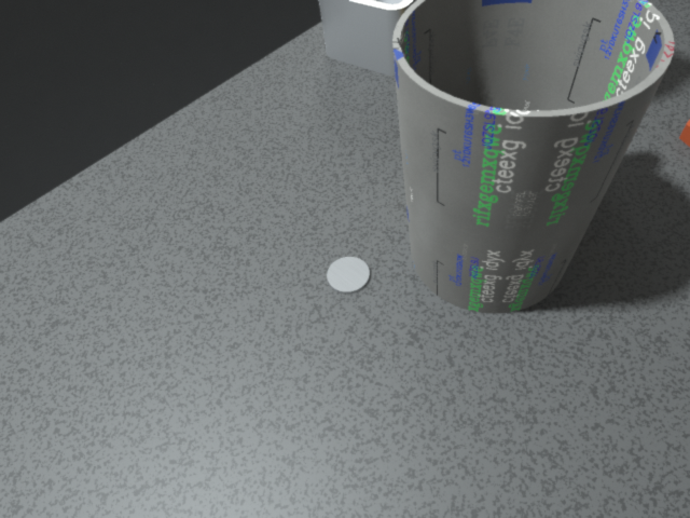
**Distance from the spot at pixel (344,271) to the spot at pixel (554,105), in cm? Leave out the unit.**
12.4

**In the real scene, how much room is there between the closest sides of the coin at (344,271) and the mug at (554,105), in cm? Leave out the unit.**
2.2

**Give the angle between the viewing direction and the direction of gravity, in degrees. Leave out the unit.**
37

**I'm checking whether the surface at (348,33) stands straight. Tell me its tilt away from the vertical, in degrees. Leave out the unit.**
0

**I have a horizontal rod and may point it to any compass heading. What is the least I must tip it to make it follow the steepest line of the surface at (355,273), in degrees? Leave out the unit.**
0

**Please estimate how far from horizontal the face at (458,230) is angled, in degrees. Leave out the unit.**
87

